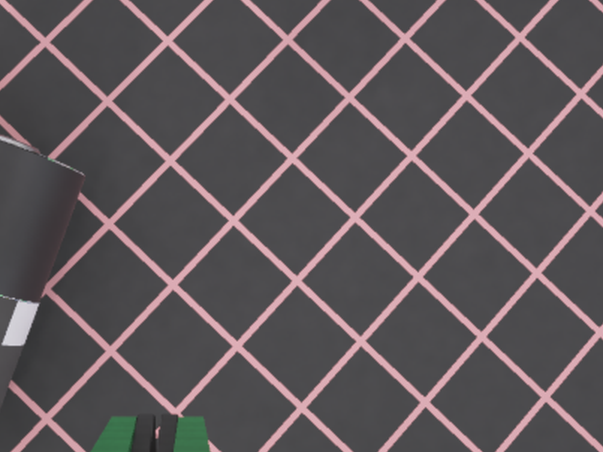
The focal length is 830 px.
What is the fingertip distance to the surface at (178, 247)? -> 4.9cm
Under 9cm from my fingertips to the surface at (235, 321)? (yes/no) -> Yes
